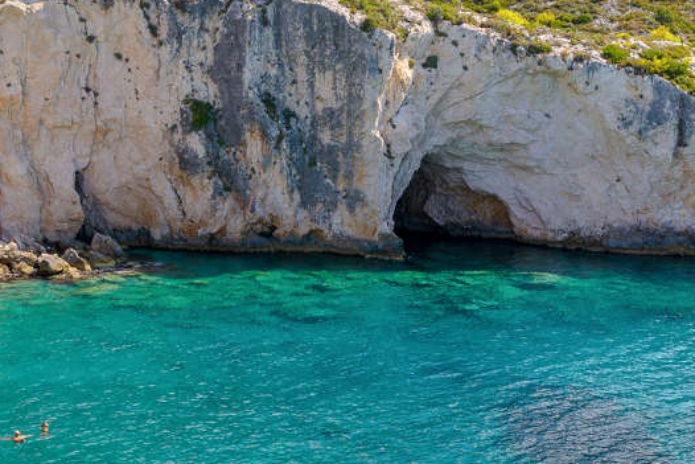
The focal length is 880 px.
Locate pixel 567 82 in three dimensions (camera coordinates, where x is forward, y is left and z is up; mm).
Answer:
(46265, -11723, 7969)

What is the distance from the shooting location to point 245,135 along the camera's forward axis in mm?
45389

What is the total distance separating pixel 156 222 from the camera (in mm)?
47801

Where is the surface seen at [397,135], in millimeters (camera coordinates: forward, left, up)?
(45427, -2588, 5026)

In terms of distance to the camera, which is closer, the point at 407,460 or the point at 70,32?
the point at 407,460

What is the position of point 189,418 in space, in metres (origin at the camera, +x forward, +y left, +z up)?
(25.79, 4.54, -5.36)

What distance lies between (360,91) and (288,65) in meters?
3.98

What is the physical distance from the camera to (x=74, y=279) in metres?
40.7

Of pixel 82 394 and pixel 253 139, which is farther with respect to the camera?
pixel 253 139

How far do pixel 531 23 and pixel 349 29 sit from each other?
1307cm

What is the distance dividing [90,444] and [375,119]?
81.7 feet

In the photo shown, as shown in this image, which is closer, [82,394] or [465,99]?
[82,394]

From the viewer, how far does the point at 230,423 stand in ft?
83.7

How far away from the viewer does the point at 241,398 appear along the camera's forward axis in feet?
89.8

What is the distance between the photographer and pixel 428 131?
4800cm

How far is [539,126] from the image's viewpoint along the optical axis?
1870 inches

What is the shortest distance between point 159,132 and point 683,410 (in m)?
29.6

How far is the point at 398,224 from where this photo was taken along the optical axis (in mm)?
57210

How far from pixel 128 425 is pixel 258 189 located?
22.0 metres

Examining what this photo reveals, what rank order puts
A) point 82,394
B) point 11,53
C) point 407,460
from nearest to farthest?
point 407,460, point 82,394, point 11,53

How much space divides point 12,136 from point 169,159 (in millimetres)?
7624

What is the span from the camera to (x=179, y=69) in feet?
149

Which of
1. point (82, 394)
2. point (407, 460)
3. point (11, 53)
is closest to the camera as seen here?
point (407, 460)
